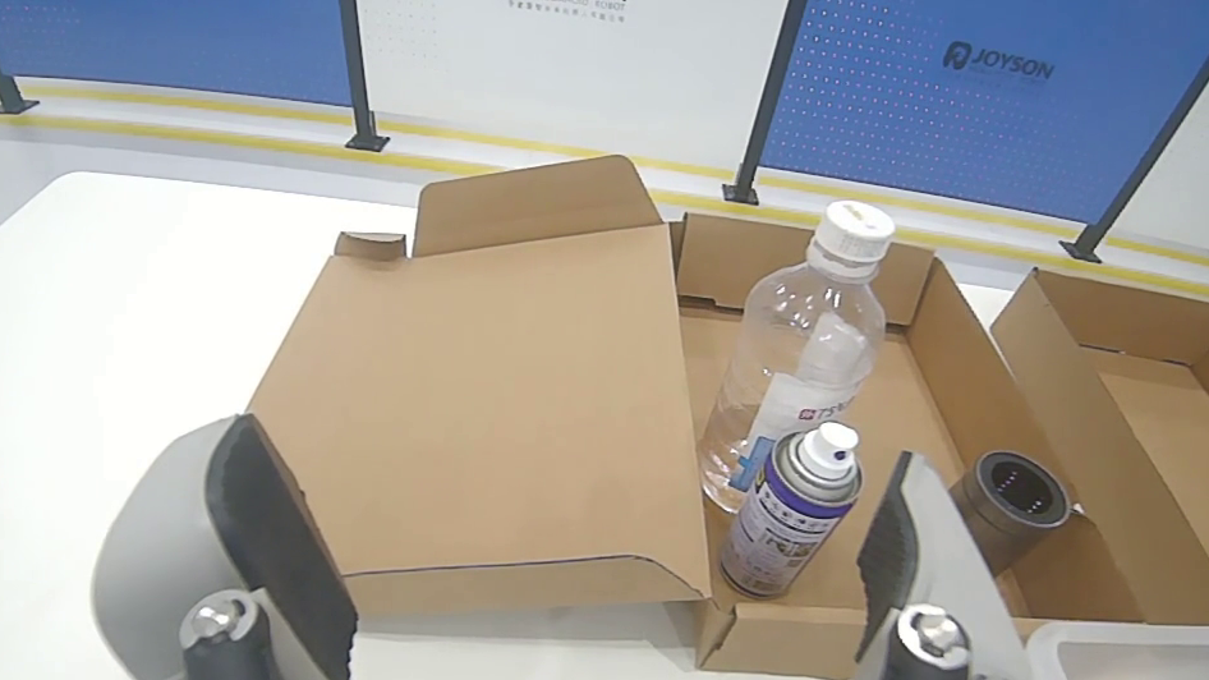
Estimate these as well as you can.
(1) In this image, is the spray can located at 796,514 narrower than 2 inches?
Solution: yes
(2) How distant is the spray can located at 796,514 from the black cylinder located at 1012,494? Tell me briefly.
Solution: Straight line: 5.7 inches.
